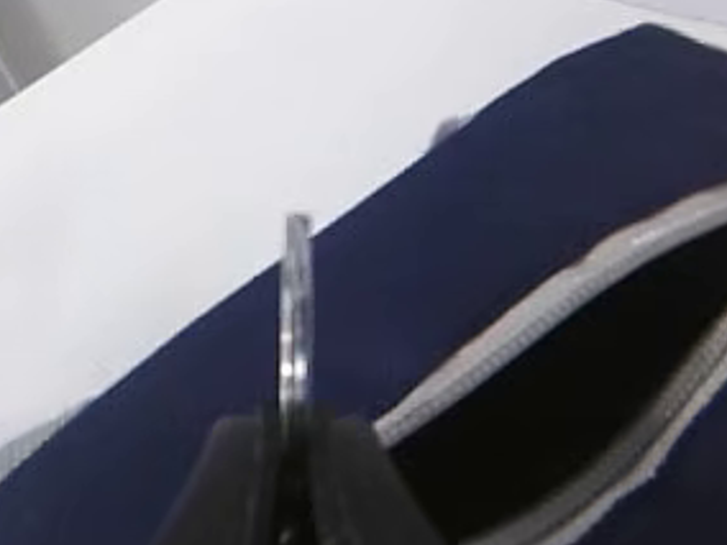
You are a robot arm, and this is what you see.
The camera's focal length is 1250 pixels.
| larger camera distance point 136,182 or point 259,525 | point 136,182 |
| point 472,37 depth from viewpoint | 25.8 in |
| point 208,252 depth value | 22.6 in |
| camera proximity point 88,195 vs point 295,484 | point 295,484 |
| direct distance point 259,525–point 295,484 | 0.4 in |
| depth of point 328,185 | 23.2 in |
